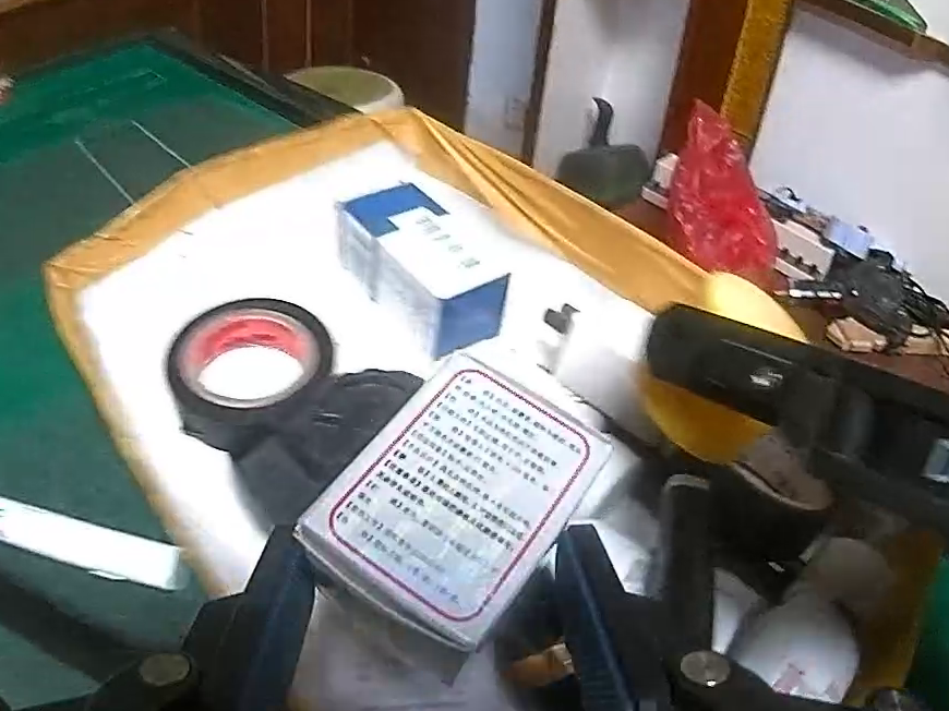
[request] To blur out the black tape roll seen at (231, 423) for privacy, which half of the image should I blur, right or left?
[reply] left
[request] After exchanging the two side halves of this picture, would the left half contain the white tube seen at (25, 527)?
[reply] no
[request] To shift the view from the white tube toward the black tape roll, should the camera pan left or right?
[reply] right
